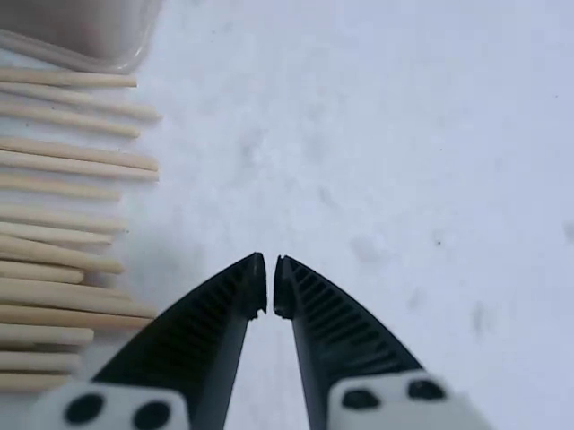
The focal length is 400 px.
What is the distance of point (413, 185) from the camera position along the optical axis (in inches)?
8.90

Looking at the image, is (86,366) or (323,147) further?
(323,147)

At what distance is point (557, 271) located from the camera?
9.44 inches

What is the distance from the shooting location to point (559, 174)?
0.263 m

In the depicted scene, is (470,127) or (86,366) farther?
(470,127)

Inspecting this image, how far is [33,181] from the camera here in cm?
16.5

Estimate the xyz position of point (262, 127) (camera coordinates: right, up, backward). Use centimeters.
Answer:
(-1.7, 4.5, -20.6)

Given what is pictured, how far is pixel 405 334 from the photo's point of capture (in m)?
0.199

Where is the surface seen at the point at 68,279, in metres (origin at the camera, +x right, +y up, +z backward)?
(-0.088, -0.025, -0.158)

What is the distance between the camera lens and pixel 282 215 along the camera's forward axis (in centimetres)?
19.6

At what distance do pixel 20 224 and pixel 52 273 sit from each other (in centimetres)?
2.3

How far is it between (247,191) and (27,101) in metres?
0.101

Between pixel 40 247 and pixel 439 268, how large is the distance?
0.186m

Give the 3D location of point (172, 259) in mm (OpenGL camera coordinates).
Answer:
(-52, -19, -173)

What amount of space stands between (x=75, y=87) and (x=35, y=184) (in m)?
0.049

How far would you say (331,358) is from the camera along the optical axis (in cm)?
8.9

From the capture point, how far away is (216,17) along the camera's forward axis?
0.712 feet

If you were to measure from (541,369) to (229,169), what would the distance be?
19.6 cm

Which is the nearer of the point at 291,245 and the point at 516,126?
the point at 291,245

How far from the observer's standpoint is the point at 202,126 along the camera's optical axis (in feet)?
0.640

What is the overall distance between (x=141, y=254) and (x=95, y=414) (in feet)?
0.337
